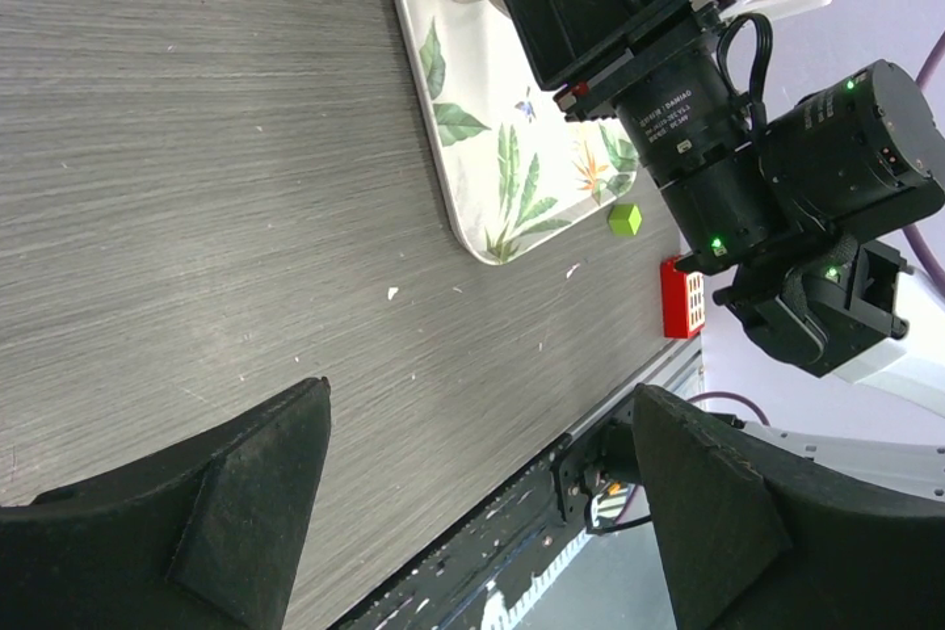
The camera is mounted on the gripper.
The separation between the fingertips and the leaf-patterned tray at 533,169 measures 37.7 cm.
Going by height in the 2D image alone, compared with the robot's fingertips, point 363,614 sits lower.
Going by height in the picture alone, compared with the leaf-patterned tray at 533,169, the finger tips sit lower.
